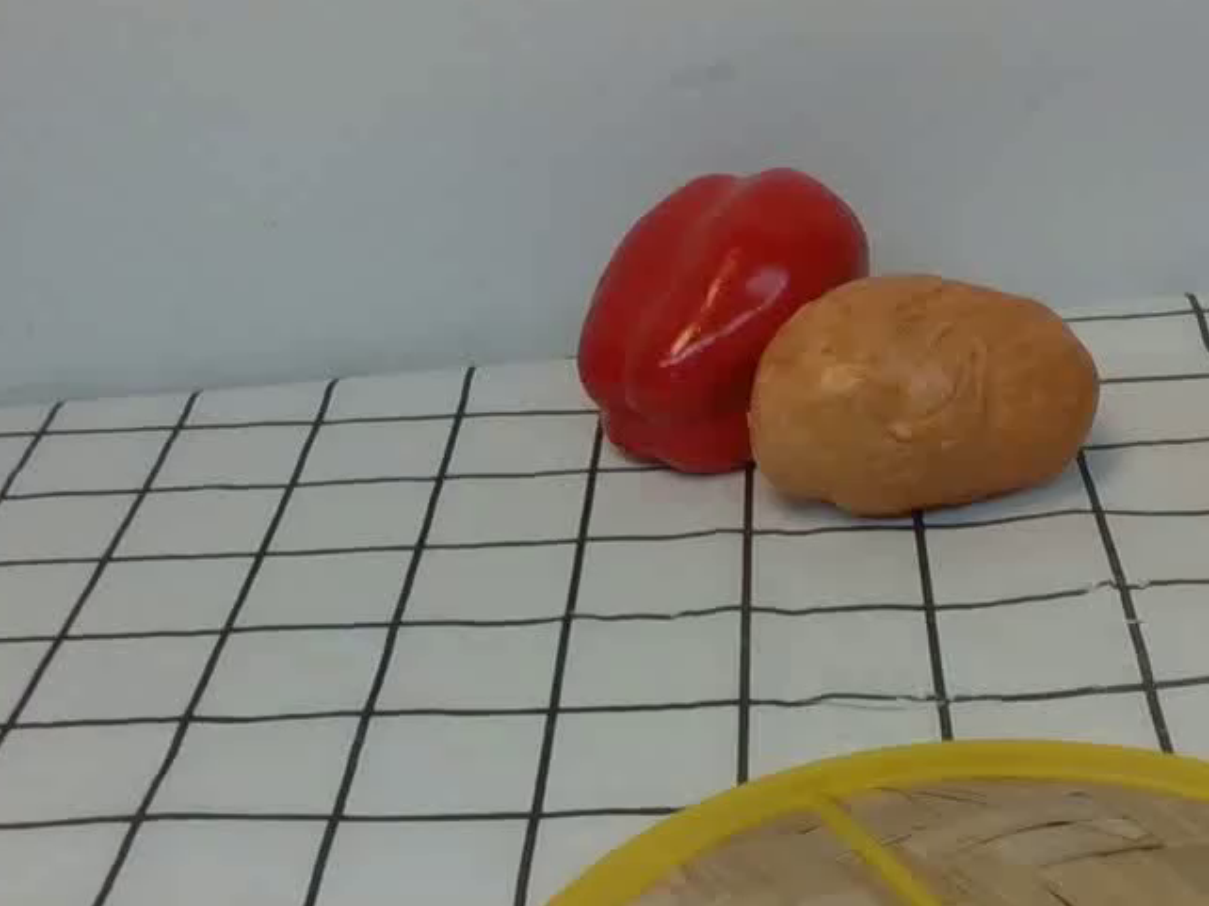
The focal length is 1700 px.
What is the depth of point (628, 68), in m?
0.502
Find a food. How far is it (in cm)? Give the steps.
Location: (927, 377)
Opposite edges: (754, 395), (1095, 395)
Span in the image = 1095 − 754 = 341 px
Actual span ≈ 8.6 cm
Depth = focal length × actual span / span in the image = 1700 × 8.6 / 341 = 42.9 cm
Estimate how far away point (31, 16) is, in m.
0.493
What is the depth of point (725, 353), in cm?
45.6
